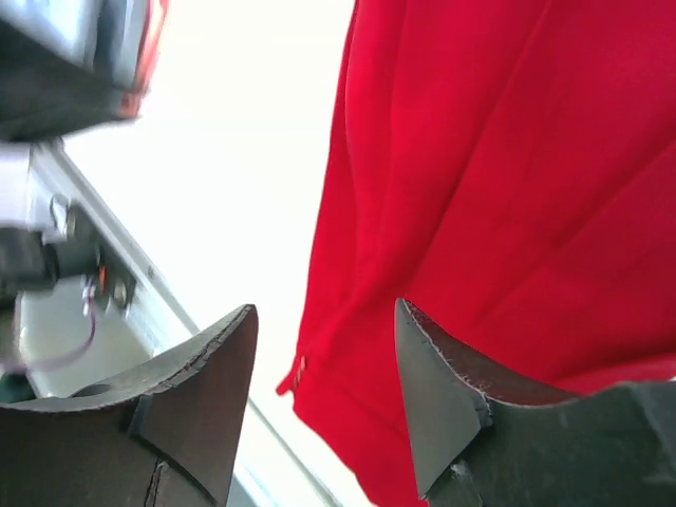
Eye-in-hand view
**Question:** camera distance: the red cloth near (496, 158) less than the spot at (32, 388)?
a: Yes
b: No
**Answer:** a

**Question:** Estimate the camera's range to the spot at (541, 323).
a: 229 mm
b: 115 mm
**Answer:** a

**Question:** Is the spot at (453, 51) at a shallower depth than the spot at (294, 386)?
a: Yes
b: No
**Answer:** a

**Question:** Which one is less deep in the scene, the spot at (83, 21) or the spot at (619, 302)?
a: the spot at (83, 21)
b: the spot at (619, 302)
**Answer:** b

